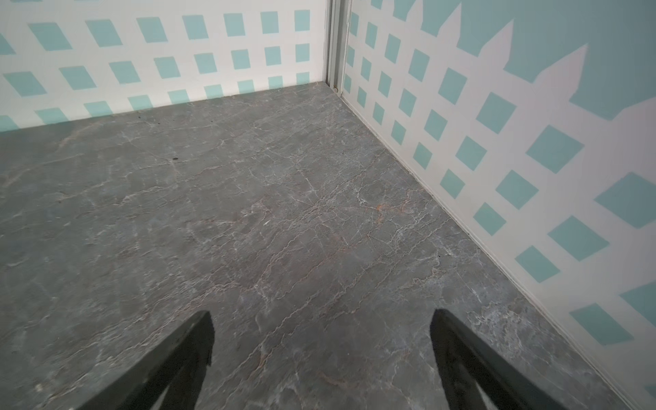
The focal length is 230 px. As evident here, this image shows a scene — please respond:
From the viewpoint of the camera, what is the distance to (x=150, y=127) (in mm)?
339

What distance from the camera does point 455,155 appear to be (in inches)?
11.54

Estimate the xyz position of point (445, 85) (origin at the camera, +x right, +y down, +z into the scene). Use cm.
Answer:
(15.0, -12.7, 28.0)

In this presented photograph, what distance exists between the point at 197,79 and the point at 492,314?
517 millimetres

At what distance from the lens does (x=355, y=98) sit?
0.467 meters

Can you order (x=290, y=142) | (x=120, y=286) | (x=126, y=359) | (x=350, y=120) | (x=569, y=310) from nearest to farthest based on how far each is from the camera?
1. (x=126, y=359)
2. (x=120, y=286)
3. (x=569, y=310)
4. (x=290, y=142)
5. (x=350, y=120)

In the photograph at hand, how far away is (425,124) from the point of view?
0.324 m

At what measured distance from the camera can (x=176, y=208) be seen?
251 mm

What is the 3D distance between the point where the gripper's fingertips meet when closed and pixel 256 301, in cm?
11.9

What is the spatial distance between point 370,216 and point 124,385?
0.227m

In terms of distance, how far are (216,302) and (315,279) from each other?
0.279 feet

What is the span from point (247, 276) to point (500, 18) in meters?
0.321

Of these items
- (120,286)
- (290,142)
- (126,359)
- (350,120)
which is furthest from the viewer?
(350,120)

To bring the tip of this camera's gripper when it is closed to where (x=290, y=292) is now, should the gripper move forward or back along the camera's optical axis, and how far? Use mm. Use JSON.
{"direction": "forward", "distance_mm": 107}

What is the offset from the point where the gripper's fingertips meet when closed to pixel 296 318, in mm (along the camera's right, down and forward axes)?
(-20, 44, 94)

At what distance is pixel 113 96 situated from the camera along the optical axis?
1.238ft

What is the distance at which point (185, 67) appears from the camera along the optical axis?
1.287 ft

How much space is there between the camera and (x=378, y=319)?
0.191 metres

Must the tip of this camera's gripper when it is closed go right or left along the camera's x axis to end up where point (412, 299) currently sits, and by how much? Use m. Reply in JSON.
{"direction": "right", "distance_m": 0.080}

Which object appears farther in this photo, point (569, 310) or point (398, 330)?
point (569, 310)

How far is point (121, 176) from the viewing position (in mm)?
276

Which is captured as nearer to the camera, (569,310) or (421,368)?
(421,368)

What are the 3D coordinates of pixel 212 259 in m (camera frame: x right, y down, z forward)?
(-0.104, 0.056, 0.217)

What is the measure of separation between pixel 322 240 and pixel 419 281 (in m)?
0.098

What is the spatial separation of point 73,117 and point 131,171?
0.698ft

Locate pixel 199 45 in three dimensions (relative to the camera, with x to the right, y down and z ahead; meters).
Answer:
(-0.204, -0.233, 0.381)
